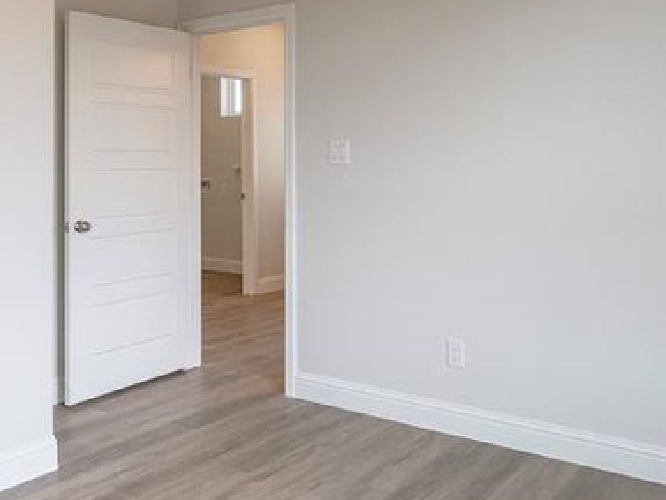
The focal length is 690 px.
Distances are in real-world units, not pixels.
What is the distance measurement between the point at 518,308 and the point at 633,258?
584mm

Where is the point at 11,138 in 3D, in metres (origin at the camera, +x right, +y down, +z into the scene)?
(-1.33, -0.48, 2.95)

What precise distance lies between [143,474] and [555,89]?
242 cm

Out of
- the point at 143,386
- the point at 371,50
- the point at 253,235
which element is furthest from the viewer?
the point at 253,235

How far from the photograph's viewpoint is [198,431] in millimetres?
3593

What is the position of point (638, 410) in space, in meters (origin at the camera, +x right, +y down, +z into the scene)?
(1.28, 0.65, 2.91)

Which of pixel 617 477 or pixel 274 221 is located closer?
pixel 617 477

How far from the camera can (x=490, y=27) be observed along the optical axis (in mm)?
3089

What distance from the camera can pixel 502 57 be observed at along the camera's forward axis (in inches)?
121

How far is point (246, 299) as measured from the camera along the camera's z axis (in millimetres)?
6748

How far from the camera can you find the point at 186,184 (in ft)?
14.5

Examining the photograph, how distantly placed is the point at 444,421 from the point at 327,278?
963mm

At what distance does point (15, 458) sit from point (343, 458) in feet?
4.45

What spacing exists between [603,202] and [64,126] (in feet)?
9.27

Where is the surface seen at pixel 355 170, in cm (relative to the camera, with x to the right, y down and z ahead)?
(13, -44, 368)

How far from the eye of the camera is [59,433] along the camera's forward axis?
3647 millimetres

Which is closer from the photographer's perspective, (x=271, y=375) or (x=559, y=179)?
(x=559, y=179)

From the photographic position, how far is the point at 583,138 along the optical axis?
2.88 m

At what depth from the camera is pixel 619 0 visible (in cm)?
271

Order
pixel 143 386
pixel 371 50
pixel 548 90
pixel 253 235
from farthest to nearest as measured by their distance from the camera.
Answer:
pixel 253 235 → pixel 143 386 → pixel 371 50 → pixel 548 90

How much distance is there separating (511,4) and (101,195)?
2475mm

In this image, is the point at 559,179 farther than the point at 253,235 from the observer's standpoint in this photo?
No

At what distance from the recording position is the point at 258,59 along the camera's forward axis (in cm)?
688
